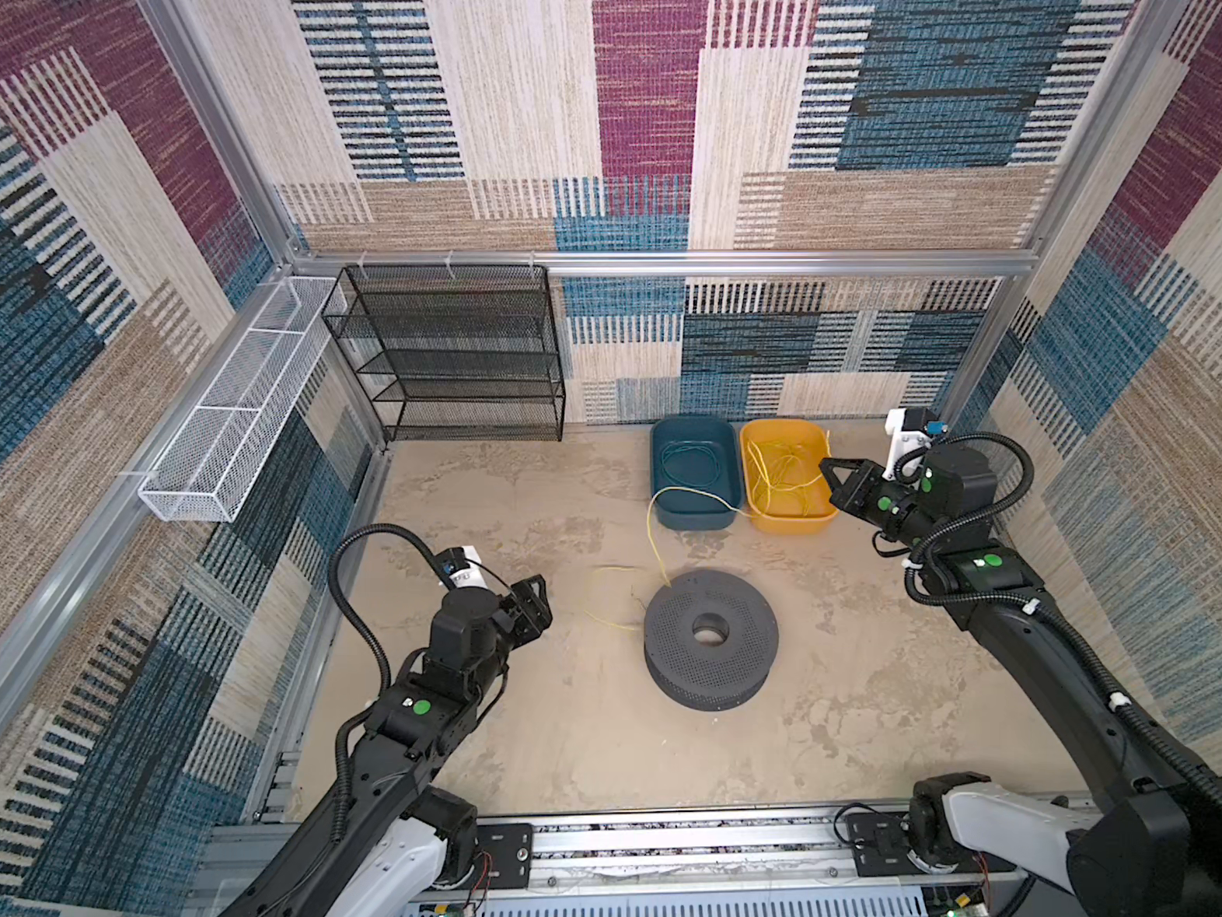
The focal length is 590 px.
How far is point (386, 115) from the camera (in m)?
0.805
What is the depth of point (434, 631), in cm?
57.4
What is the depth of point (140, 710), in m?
0.663
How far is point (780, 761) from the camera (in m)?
0.823
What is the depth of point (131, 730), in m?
0.649
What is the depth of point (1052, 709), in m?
0.484
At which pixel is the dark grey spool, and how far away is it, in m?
(711, 637), 0.926 m
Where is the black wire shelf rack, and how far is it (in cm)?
(436, 351), 112.2 cm
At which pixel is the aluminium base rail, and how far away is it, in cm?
(738, 870), 73.3 cm
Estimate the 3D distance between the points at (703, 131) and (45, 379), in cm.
82.0
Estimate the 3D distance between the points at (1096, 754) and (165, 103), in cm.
118.0
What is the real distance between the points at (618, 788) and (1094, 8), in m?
1.181
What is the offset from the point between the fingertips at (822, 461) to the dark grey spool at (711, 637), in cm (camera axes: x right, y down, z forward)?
-13.0, 27.0, 14.0
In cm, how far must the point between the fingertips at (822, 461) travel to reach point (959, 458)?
20.7
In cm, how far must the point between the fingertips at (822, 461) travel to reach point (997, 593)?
29.2
